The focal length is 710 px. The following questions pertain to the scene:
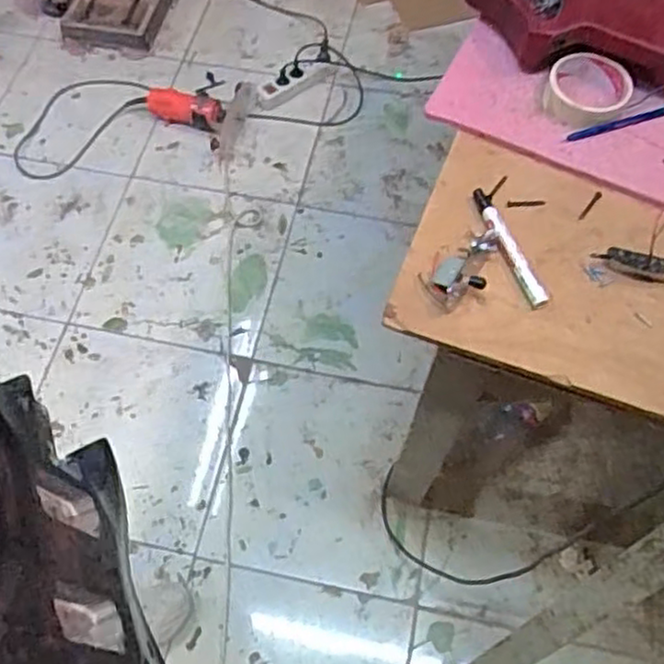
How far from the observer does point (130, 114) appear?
168.5 centimetres

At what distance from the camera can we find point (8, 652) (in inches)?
14.98

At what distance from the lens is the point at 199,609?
1.20m

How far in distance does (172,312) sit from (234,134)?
1.551 feet

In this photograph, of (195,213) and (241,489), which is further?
(195,213)

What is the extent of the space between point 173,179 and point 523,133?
3.362ft

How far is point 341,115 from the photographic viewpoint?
1709 mm

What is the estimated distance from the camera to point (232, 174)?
1630 millimetres

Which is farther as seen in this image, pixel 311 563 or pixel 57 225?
pixel 57 225

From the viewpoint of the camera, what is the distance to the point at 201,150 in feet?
5.40

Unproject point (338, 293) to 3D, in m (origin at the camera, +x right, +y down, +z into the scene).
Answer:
(0.014, -0.080, 1.486)

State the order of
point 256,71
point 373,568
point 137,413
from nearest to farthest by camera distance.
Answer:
point 373,568 → point 137,413 → point 256,71

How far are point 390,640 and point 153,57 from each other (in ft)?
4.82

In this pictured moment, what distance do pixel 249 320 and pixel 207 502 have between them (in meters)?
0.39

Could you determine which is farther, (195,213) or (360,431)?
(195,213)

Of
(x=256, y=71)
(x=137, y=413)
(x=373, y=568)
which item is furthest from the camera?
(x=256, y=71)

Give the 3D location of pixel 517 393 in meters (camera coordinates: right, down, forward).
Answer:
(0.207, 0.068, 0.790)

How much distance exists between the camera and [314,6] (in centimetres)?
187.4

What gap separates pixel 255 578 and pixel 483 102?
34.29 inches

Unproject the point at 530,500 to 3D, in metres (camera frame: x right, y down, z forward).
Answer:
(0.362, 0.308, 1.288)

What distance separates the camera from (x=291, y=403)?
1.38 meters

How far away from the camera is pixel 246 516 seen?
50.38 inches

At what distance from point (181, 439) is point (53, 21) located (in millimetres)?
1182
